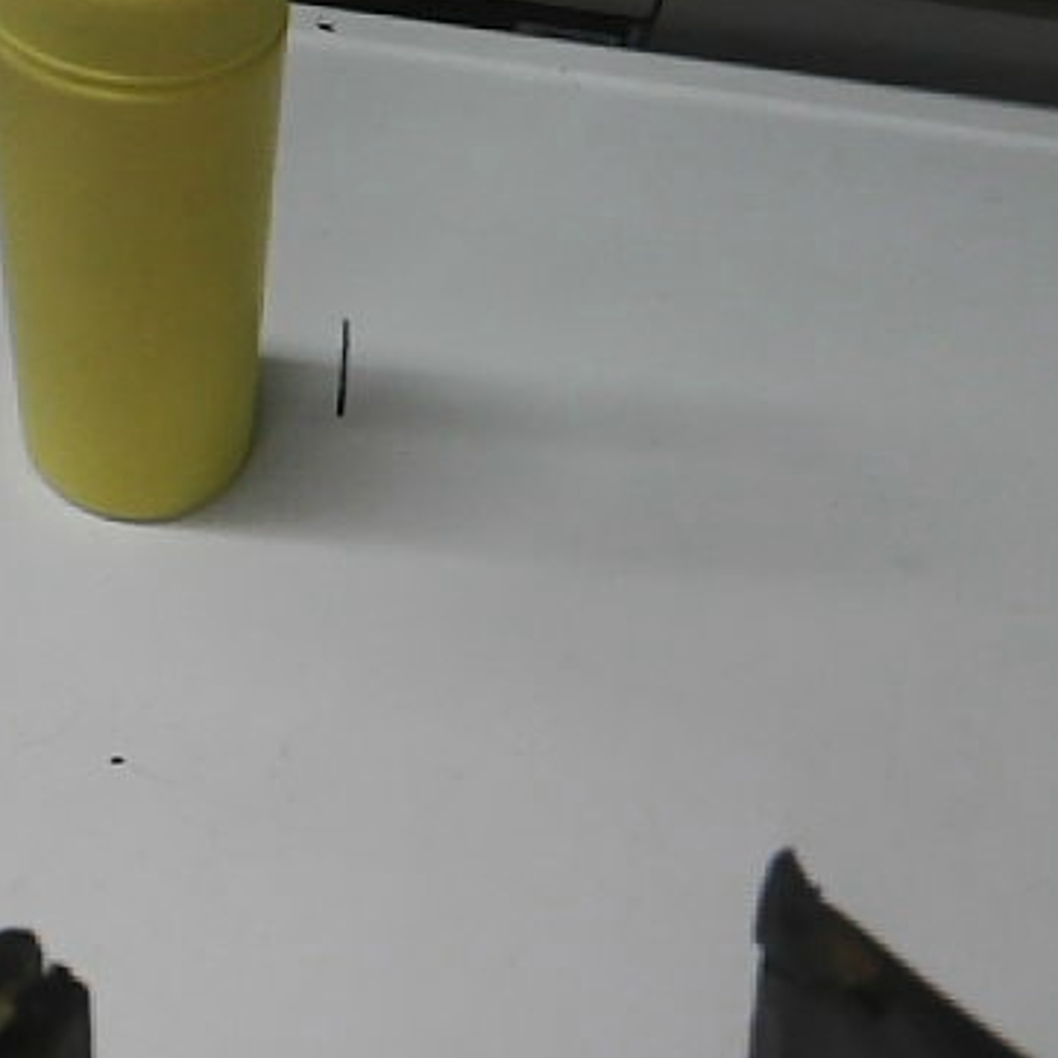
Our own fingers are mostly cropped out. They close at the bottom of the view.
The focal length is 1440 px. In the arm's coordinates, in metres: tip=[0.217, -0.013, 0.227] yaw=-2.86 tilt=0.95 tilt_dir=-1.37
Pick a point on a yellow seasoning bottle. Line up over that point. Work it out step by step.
Yellow seasoning bottle: pixel (130, 68)
Spot straight below the gripper: below the picture
Offset right in the picture ≈ -0.043 m
Offset up in the picture ≈ 0.199 m
Picture right, in the arm's axes = (cos(yaw), sin(yaw)) = (cos(-2.86), sin(-2.86)) = (-0.961, -0.278)
Picture up, in the arm's axes = (-sin(yaw), cos(yaw)) = (0.278, -0.961)
Move = offset right * picture right + offset up * picture up = -0.043 * (-0.961, -0.278) + 0.199 * (0.278, -0.961) = (0.097, -0.179) m
Goal = tip + move = (0.217, -0.013) + (0.097, -0.179) = (0.314, -0.192) m
Length of the move = sqrt(0.097^2 + (-0.179)^2) = 0.204 m
Lined up to begin with (within 0.02 m)? 0.204 >= 0.02, so no
